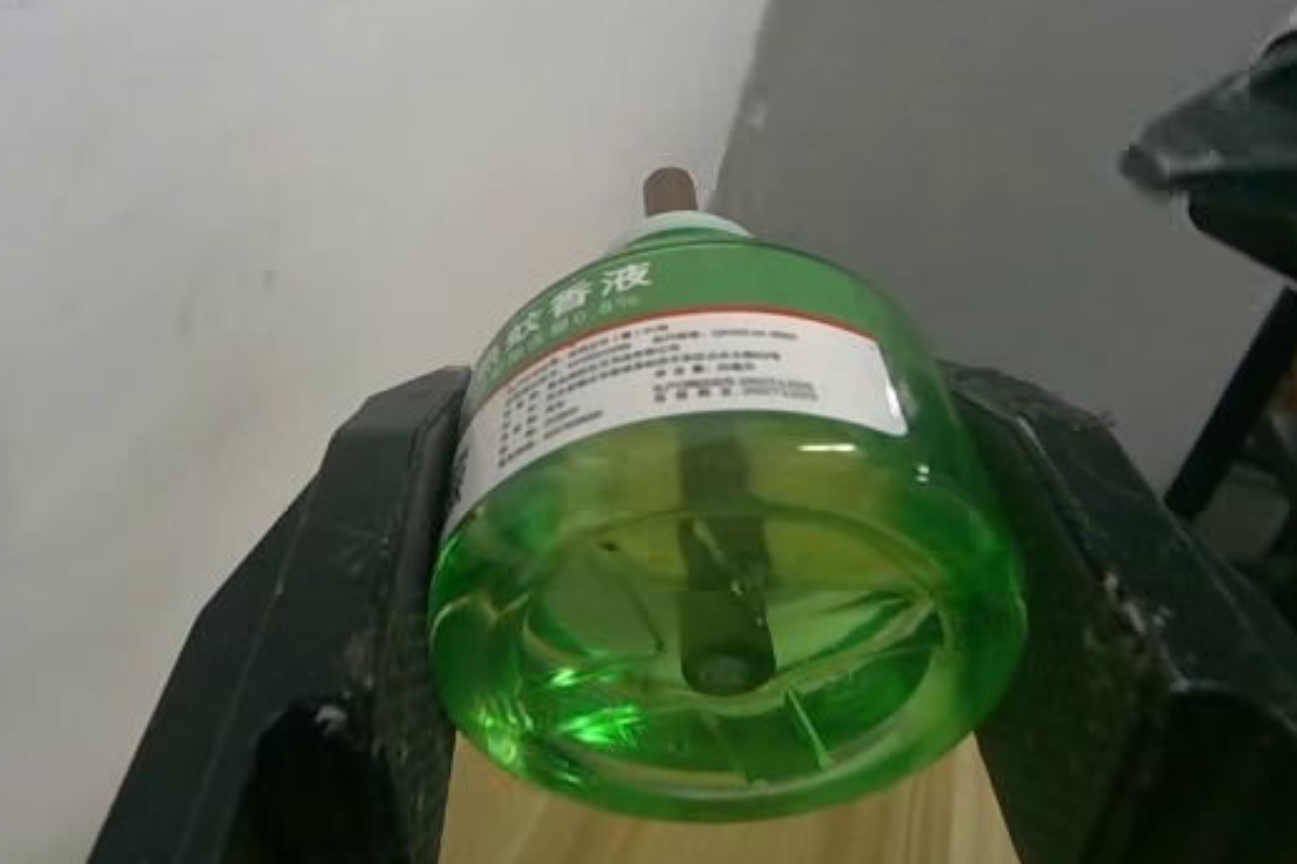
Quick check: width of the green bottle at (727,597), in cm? roughly 4.6cm
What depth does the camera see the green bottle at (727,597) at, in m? roughly 0.069m
